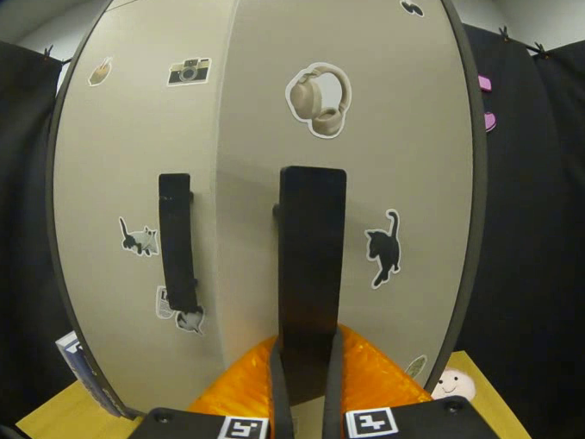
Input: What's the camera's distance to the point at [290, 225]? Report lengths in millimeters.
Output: I'd say 107mm.
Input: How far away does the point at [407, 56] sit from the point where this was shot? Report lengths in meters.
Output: The point at [407, 56] sits about 0.142m away.
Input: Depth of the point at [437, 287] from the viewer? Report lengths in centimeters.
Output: It's 16.3cm away.
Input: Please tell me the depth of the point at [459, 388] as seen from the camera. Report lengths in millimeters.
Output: About 263mm.
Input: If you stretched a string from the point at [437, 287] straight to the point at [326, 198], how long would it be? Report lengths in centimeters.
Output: Roughly 11.9cm.
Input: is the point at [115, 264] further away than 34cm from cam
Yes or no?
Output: no
